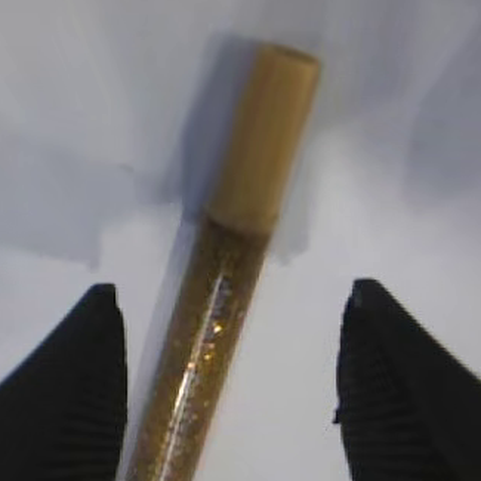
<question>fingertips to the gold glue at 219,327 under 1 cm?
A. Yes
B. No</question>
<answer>B</answer>
